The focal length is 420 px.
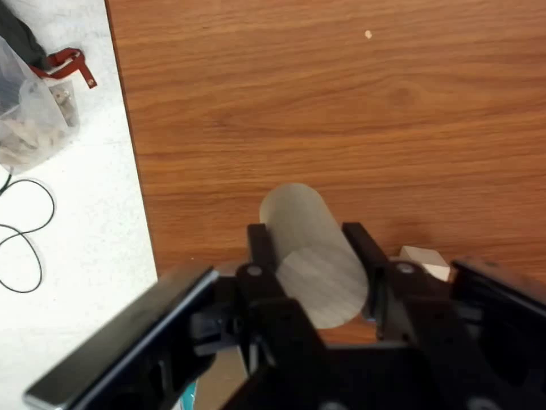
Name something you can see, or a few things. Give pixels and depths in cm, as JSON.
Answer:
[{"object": "cylindrical block", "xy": [315, 251], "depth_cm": 13.8}, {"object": "table", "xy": [330, 114], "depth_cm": 33.1}]

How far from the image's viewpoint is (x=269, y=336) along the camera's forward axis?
0.091 meters

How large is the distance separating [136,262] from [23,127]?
527mm

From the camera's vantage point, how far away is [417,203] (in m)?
0.353

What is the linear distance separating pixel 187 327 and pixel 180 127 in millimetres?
255

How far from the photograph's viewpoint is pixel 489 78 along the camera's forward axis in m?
0.321

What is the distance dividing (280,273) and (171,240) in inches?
10.05

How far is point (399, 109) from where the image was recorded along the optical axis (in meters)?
0.329

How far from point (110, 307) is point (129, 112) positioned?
1.166 m

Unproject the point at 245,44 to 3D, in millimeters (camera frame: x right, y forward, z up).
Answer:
(-21, 316, 121)

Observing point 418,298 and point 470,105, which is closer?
point 418,298

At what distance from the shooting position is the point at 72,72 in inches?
41.45

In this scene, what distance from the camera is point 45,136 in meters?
1.022

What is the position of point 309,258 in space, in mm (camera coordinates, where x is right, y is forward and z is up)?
(12, 137, -18)

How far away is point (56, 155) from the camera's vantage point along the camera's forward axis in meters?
1.161

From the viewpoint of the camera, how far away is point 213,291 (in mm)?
120

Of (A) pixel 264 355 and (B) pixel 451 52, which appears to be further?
(B) pixel 451 52

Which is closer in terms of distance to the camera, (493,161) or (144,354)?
(144,354)
